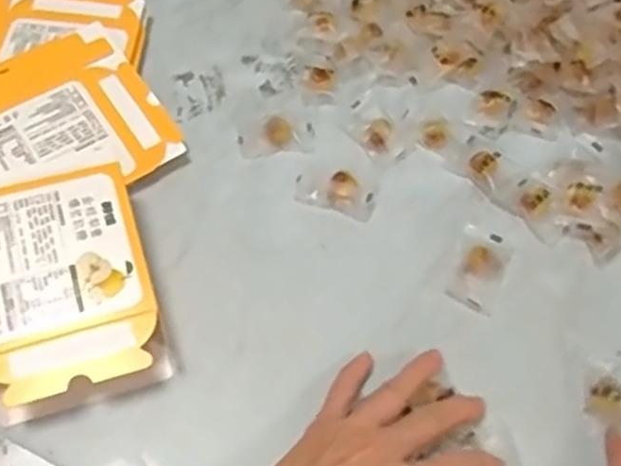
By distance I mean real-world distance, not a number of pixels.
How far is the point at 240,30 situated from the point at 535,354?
1.114ft

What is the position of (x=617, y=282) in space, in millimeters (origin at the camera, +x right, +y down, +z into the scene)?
(203, 32, 500)

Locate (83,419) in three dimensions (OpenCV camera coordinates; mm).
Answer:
(-135, 111, 441)

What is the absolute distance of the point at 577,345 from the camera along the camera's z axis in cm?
47.5

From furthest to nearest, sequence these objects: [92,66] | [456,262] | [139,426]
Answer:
[92,66] > [456,262] > [139,426]

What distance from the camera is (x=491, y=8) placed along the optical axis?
56.7 cm

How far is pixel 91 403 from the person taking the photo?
44.5 cm

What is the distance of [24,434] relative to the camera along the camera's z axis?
0.433 m

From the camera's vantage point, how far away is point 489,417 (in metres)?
0.451

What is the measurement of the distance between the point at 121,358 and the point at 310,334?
0.119 meters

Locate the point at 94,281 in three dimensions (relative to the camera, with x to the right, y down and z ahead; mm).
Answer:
(-128, 29, 440)

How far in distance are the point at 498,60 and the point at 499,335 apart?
22.0cm

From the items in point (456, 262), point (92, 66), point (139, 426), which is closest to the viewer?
point (139, 426)

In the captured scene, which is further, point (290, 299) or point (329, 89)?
point (329, 89)

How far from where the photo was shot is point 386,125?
0.550 meters

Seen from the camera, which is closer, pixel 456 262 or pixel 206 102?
pixel 456 262

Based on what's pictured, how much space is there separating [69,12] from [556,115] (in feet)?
1.249

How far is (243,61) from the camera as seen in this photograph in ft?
1.944

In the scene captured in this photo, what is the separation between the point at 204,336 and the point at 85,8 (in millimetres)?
288

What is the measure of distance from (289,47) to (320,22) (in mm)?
33

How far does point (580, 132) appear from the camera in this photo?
1.822 ft

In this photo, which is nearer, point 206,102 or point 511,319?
point 511,319

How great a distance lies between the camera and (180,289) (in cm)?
48.4
